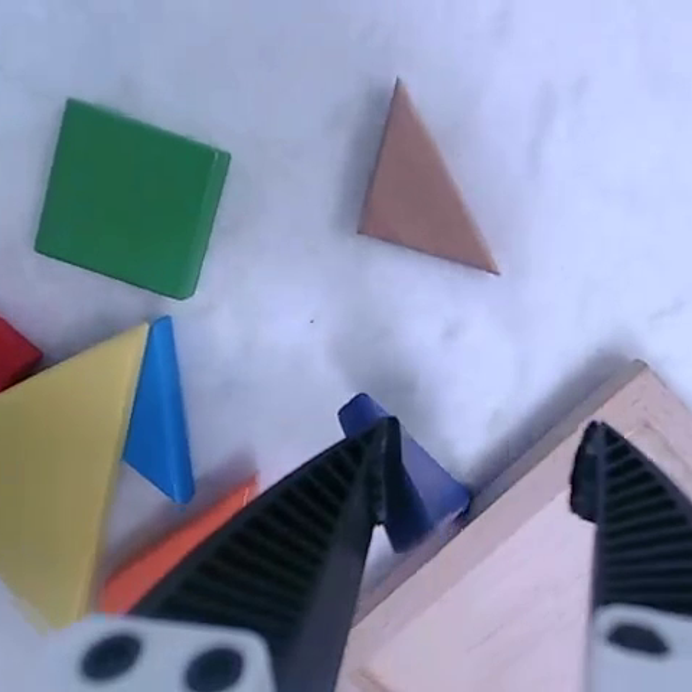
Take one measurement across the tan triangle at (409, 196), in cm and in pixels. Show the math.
Physical size ≈ 2.3 cm
Opposite edges: (358, 223), (450, 175)
Size in the image = √((450 − 358)² + (223 − 175)²) = 104 px
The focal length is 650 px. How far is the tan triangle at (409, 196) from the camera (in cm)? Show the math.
Depth = focal length × physical size ÷ size in the image = 650 × 2.3 ÷ 104 = 14.4 cm
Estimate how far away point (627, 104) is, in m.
0.145
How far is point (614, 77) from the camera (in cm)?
14.4
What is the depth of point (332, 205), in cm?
14.9
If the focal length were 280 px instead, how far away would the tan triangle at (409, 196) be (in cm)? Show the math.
Depth = focal length × physical size ÷ size in the image = 280 × 2.3 ÷ 104 = 6.2 cm
